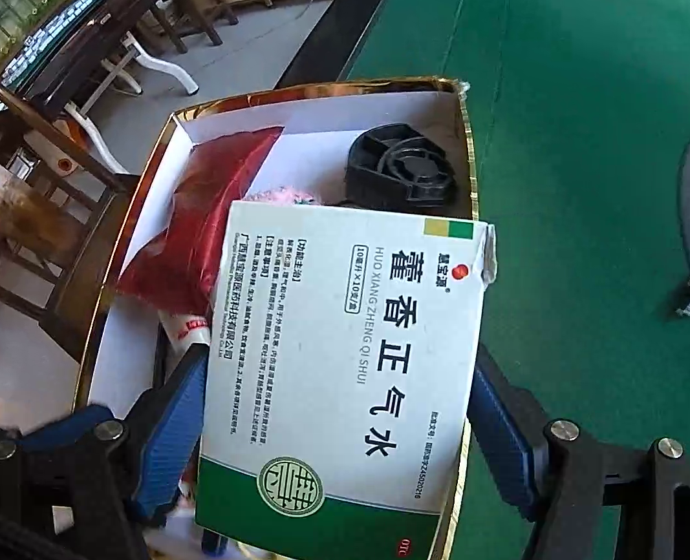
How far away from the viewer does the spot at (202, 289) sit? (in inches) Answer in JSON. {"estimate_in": 9.0}
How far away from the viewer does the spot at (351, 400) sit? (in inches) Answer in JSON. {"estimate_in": 4.0}
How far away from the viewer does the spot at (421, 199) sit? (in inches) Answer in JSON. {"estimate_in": 8.7}
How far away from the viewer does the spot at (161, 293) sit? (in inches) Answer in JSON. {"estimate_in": 8.9}
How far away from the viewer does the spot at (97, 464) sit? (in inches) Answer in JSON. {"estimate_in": 2.6}
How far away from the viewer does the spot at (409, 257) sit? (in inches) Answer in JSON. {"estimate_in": 4.0}
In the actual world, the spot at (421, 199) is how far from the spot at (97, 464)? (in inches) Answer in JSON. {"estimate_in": 7.9}
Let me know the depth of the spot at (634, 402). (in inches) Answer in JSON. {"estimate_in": 6.5}
